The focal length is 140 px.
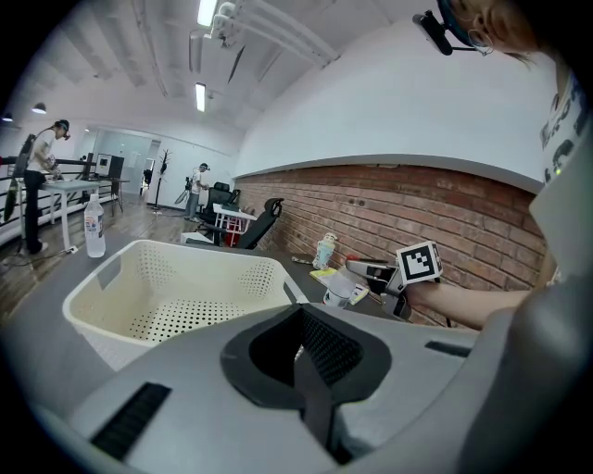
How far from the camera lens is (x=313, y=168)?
3.774ft

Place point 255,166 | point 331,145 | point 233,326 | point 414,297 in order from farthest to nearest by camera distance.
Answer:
point 255,166
point 331,145
point 414,297
point 233,326

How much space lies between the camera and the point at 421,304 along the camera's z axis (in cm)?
20.6

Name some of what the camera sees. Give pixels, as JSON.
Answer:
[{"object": "box", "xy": [102, 279]}]

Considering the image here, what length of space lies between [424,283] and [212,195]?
3.338 metres

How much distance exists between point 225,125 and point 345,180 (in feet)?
15.618

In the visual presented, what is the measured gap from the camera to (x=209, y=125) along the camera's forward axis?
3.196m

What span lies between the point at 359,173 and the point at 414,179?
0.329 meters

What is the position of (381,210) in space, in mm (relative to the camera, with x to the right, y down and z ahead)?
(436, -131, 668)

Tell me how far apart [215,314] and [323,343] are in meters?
0.334

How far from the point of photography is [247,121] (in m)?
3.268

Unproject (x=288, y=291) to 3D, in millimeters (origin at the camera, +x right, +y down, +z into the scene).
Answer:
(-21, 125, 301)

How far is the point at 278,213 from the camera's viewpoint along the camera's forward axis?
1.272 metres

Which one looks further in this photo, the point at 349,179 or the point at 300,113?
the point at 300,113

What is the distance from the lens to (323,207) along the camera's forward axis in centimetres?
99.8

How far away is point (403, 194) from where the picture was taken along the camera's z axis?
579 mm

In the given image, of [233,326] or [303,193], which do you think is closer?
[233,326]

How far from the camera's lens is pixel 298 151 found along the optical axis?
112.1 centimetres
